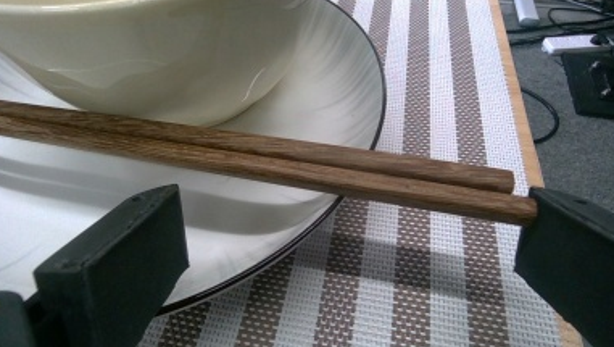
Prompt: What is the depth value of the white plate at pixel (344, 75)? (Unit: centimeters)
Response: 14.9

Prompt: Work out how far the chopsticks at pixel (244, 155) is from the camera's viewpoint. (Unit: centimeters)
Response: 8.7

Prompt: The spot at (543, 125) — depth? (Unit: centimeters)
Response: 93.4

